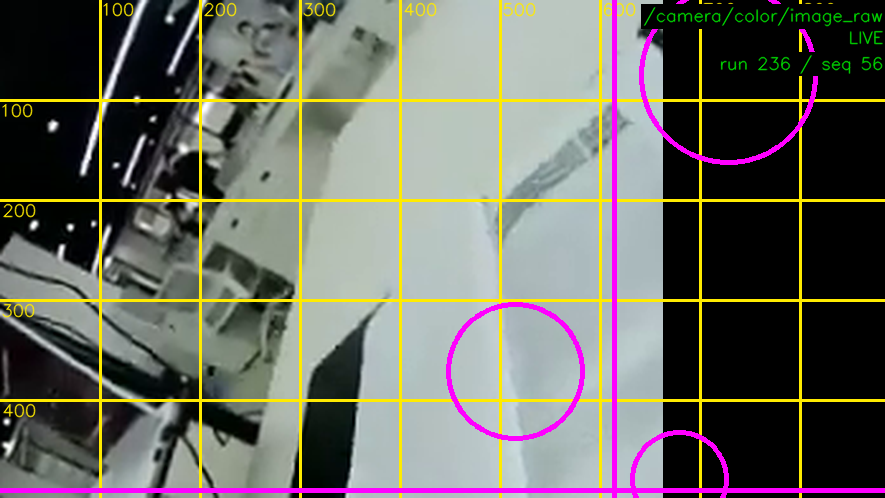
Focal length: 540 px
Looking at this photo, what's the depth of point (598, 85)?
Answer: 348 millimeters.
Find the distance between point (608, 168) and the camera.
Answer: 297 millimeters.
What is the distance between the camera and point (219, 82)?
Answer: 5974 millimeters.
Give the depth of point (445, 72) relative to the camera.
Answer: 722 millimeters.
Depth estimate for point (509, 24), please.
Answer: 589 millimeters.
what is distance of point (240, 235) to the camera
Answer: 2977 millimeters.
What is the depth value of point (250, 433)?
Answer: 744 millimeters.
